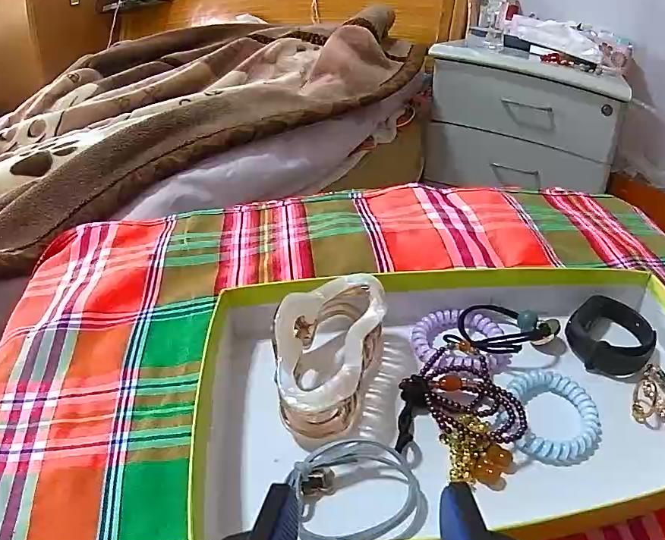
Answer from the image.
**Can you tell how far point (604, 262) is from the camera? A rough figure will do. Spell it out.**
thirteen inches

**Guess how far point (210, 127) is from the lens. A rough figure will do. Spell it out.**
twenty-four inches

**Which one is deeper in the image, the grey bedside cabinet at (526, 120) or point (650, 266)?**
the grey bedside cabinet at (526, 120)

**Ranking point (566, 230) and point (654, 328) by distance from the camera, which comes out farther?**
point (566, 230)

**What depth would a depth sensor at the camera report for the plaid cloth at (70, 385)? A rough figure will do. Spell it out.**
nine inches

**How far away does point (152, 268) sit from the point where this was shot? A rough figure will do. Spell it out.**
thirteen inches

